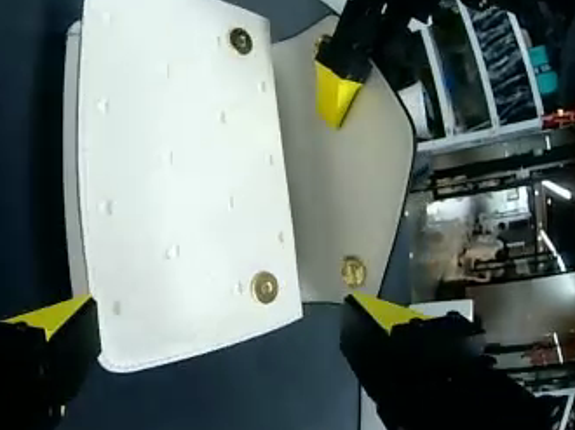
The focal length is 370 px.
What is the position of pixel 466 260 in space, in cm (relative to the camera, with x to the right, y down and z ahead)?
(209.9, 58.0, 394.4)

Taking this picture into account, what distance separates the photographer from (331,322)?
1.430ft

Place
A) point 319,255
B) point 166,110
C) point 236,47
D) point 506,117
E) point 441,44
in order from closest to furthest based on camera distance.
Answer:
point 166,110 → point 236,47 → point 319,255 → point 506,117 → point 441,44

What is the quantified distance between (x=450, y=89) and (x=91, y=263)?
2.89 metres

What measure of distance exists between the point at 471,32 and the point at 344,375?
2639 mm

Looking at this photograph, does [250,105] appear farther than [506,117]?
No

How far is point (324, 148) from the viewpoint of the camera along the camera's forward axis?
23.6 cm

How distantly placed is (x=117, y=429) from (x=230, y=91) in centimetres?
22.3

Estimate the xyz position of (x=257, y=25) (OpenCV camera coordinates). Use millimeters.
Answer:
(-17, -128, 225)

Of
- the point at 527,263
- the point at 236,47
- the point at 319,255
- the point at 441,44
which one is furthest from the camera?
the point at 527,263

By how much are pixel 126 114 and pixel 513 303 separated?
180.83 inches

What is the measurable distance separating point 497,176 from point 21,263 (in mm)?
3129

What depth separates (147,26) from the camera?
16.1cm

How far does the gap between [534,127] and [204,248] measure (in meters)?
2.43

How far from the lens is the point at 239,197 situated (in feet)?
0.65

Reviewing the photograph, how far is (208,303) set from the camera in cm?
17.6

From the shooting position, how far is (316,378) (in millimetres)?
400

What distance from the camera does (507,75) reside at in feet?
6.96

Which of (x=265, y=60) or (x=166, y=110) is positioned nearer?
(x=166, y=110)

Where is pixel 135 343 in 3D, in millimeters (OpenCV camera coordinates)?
(-63, 58, 144)

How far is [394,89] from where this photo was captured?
201mm

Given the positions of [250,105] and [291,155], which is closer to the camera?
[250,105]

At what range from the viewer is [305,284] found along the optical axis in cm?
25.5
